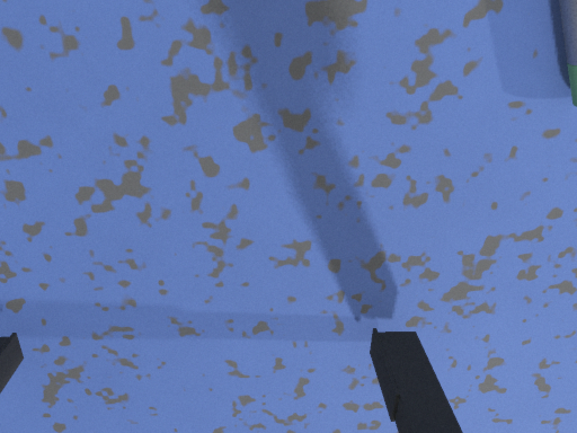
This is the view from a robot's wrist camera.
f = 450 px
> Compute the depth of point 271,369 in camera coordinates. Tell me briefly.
Depth: 14.4 cm.
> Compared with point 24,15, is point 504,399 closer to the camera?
No.
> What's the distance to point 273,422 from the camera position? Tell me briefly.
Point 273,422 sits about 15.5 cm away.
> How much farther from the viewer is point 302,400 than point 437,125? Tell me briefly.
That's about 4.2 cm.
